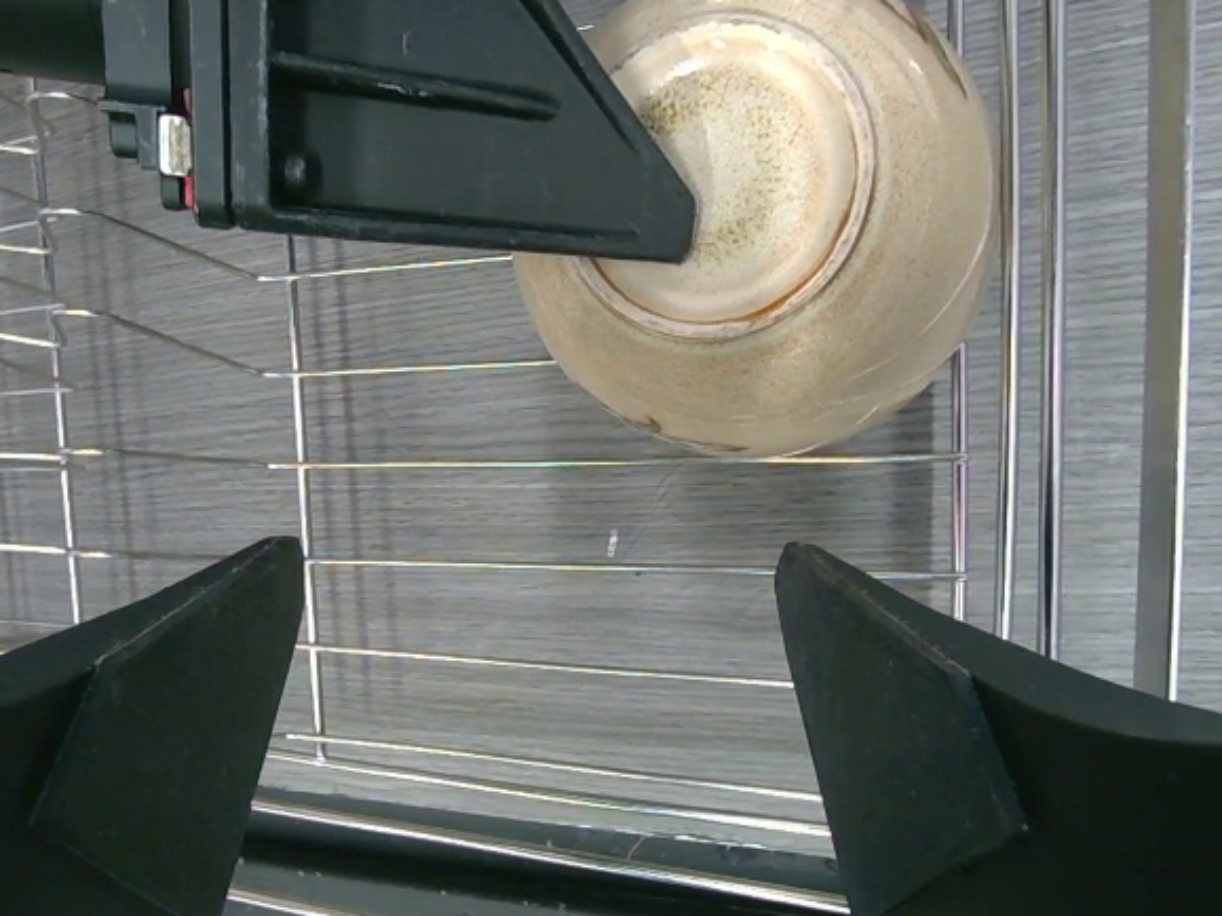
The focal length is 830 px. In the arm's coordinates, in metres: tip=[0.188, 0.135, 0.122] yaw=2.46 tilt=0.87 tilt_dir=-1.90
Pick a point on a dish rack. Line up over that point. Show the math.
Dish rack: pixel (539, 640)
Where the gripper would land: (680, 495)
Gap right in the image ≈ -0.047 m
Gap up in the image ≈ -0.050 m
Image right, in the arm's axes = (cos(yaw), sin(yaw)) = (cos(2.46), sin(2.46)) = (-0.777, 0.630)
Image up, in the arm's axes = (-sin(yaw), cos(yaw)) = (-0.630, -0.777)
Move = gap right × image right + gap up × image up = -0.047 × (-0.777, 0.630) + (-0.050) × (-0.630, -0.777) = (0.068, 0.009) m
Target = tip + move = (0.188, 0.135) + (0.068, 0.009) = (0.256, 0.144) m
Length of the move = √(0.068² + 0.009²) = 0.069 m
Lined up already (within 0.02 m)? 0.069 ≥ 0.02, so no
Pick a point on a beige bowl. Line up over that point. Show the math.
Beige bowl: pixel (815, 112)
Where the gripper would land: (680, 495)
Gap right in the image ≈ 0.044 m
Gap up in the image ≈ 0.079 m
Image right, in the arm's axes = (cos(yaw), sin(yaw)) = (cos(2.46), sin(2.46)) = (-0.777, 0.630)
Image up, in the arm's axes = (-sin(yaw), cos(yaw)) = (-0.630, -0.777)
Move = gap right × image right + gap up × image up = 0.044 × (-0.777, 0.630) + 0.079 × (-0.630, -0.777) = (-0.084, -0.034) m
Target = tip + move = (0.188, 0.135) + (-0.084, -0.034) = (0.104, 0.101) m
Length of the move = √((-0.084)² + (-0.034)²) = 0.091 m
Lined up already (within 0.02 m)? 0.091 ≥ 0.02, so no
